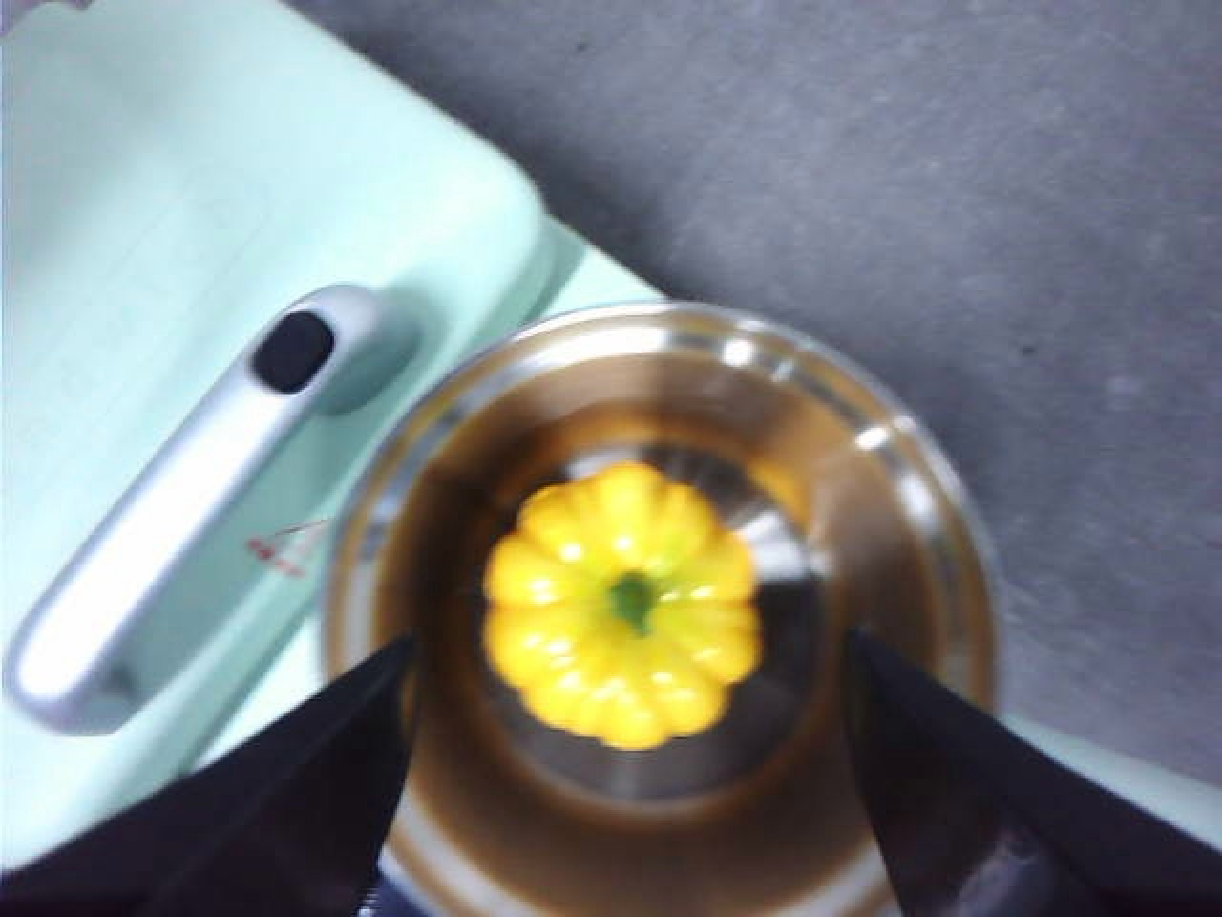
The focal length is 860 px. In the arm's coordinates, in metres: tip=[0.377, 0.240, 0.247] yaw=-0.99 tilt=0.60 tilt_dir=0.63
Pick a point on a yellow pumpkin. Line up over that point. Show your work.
Yellow pumpkin: at (621, 604)
Where the gripper would land: (640, 659)
Offset right in the image ~ -0.005 m
Offset up in the image ~ 0.014 m
Image right, in the arm's axes = (cos(yaw), sin(yaw)) = (cos(-0.99), sin(-0.99)) = (0.549, -0.836)
Image up, in the arm's axes = (-sin(yaw), cos(yaw)) = (0.836, 0.549)
Move = offset right * image right + offset up * image up = -0.005 * (0.549, -0.836) + 0.014 * (0.836, 0.549) = (0.009, 0.012) m
New position = tip + move = (0.377, 0.240) + (0.009, 0.012) = (0.386, 0.252) m
Length of the move = sqrt(0.009**2 + 0.012**2) = 0.015 m
Lined up already (within 0.02 m)? 0.015 < 0.02, so yes
